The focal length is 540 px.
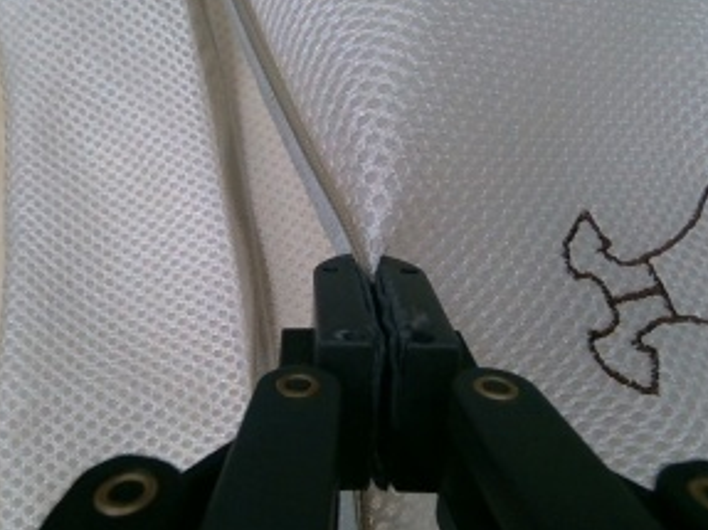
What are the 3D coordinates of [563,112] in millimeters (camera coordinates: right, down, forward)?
(57, -42, 151)

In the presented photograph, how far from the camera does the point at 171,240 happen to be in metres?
0.155

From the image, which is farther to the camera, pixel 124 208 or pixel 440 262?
pixel 124 208

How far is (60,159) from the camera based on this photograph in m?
0.164

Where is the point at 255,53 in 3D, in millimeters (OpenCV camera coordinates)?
(-31, -67, 165)

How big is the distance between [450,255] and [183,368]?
74 mm

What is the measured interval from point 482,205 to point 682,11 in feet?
0.308

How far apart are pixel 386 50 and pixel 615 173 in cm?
6.9

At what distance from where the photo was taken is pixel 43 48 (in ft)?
0.575

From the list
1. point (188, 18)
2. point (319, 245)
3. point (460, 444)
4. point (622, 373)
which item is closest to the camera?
point (460, 444)

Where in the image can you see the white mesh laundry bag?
(477, 112)

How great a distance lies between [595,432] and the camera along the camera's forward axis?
0.118m

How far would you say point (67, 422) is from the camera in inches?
5.13

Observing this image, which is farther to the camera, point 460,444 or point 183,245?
point 183,245

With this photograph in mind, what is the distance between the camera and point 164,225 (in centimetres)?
15.7

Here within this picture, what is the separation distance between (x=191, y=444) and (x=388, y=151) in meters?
0.086

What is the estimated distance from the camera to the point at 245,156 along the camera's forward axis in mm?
165

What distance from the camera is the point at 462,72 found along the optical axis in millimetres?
149
